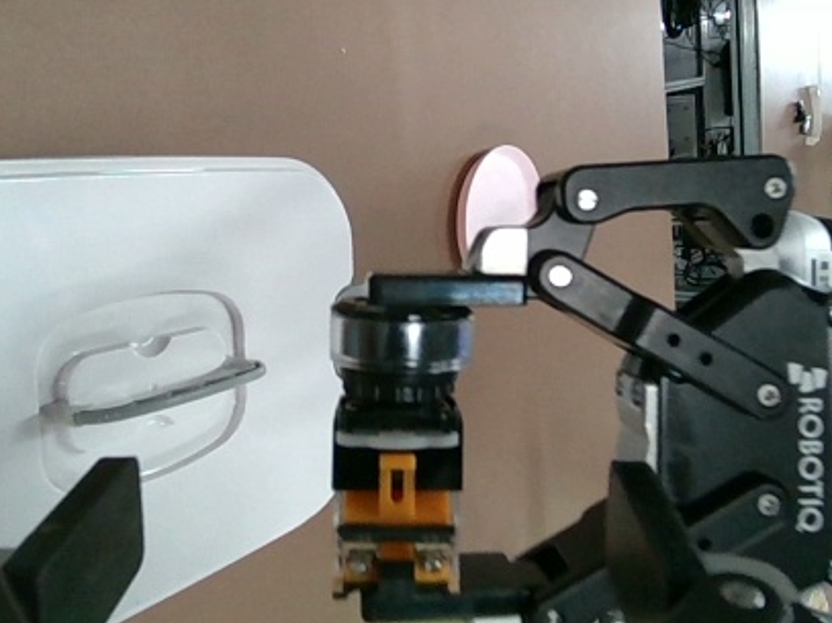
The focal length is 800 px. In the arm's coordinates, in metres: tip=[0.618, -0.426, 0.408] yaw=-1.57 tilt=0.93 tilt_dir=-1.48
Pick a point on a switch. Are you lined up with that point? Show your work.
Switch: at (399, 446)
Spot straight below the gripper: (373, 504)
Offset right in the image ≈ 0.003 m
Offset up in the image ≈ 0.012 m
Image right, in the arm's axes = (cos(yaw), sin(yaw)) = (cos(-1.57), sin(-1.57)) = (0.001, -1.000)
Image up, in the arm's axes = (-sin(yaw), cos(yaw)) = (1.000, 0.001)
Move = offset right × image right + offset up × image up = 0.003 × (0.001, -1.000) + 0.012 × (1.000, 0.001) = (0.012, -0.003) m
Goal = tip + move = (0.618, -0.426) + (0.012, -0.003) = (0.630, -0.429) m
Distance to move = √(0.012² + (-0.003)²) = 0.012 m
Lined up (within 0.02 m)? 0.012 < 0.02, so yes
